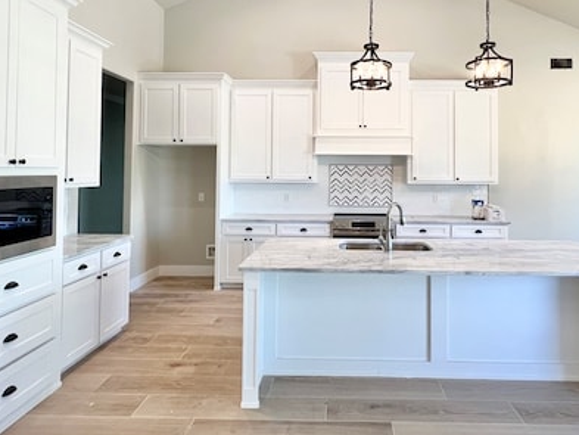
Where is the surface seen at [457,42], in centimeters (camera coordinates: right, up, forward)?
(222, 230, 499)

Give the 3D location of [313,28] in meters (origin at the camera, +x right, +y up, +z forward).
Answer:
(0.32, 2.50, 5.21)

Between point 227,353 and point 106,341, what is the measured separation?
1.04m

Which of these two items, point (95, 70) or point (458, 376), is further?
point (95, 70)

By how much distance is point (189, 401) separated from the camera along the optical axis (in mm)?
2742

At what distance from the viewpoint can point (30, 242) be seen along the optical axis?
8.54 feet

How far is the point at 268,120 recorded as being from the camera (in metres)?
5.09

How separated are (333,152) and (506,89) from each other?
2427mm

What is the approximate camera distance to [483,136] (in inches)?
186

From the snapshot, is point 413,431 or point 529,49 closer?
point 413,431

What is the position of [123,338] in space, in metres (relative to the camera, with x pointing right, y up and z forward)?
(-1.35, -0.97, 3.80)

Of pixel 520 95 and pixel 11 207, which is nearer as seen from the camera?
pixel 11 207

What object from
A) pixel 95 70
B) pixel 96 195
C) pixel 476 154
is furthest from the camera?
pixel 96 195

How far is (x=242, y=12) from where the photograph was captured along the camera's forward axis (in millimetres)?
5326

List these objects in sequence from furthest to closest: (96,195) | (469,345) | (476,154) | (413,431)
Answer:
(96,195)
(476,154)
(469,345)
(413,431)

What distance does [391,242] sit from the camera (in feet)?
9.51

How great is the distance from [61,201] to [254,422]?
1.80m

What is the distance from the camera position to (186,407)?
2.68 m

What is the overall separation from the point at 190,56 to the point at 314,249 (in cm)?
376

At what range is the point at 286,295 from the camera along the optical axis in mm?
2890

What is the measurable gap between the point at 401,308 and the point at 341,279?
445 mm

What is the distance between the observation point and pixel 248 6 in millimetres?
5310

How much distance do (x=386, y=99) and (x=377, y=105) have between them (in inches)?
5.1
